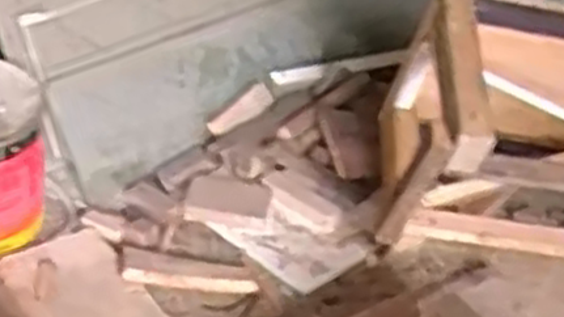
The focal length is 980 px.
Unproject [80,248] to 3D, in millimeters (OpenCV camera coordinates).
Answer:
(-220, 98, 1064)

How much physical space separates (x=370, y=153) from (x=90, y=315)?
433 millimetres

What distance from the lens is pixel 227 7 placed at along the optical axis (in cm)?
129.4

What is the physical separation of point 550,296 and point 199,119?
46.3cm

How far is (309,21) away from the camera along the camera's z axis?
136.5cm

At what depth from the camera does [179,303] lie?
3.306 ft

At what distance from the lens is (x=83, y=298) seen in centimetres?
98.9

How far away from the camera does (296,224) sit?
1.137m

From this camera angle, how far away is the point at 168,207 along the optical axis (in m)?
1.127

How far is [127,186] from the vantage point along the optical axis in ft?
3.707

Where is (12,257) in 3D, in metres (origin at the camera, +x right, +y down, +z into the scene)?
(-0.285, 0.105, 1.028)

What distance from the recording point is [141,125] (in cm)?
114.8

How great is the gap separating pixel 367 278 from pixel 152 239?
240 mm

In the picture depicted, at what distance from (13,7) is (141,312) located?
1.197ft

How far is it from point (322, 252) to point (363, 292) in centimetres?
7.5

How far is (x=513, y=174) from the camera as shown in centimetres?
100.3

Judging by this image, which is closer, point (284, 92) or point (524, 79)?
point (524, 79)

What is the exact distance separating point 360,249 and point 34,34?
0.438 metres

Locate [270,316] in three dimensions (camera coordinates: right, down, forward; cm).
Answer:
(-1.3, 16.4, 102.0)
